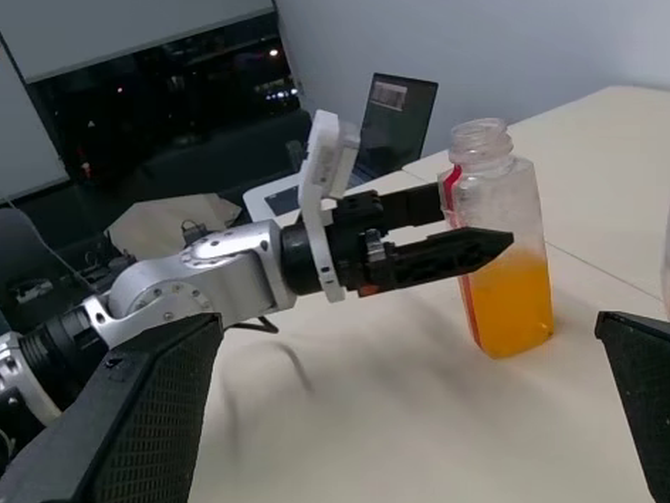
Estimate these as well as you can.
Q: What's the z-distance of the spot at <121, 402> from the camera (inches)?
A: The camera is 2.7 in from the spot at <121, 402>.
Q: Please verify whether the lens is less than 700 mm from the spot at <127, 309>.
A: Yep.
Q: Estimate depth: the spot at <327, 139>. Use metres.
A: I'd estimate 0.307 m.
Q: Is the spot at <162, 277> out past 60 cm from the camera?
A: Nope.
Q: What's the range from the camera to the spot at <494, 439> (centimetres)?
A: I'd say 31.9 cm.
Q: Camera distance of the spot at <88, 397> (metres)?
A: The camera is 0.069 m from the spot at <88, 397>.
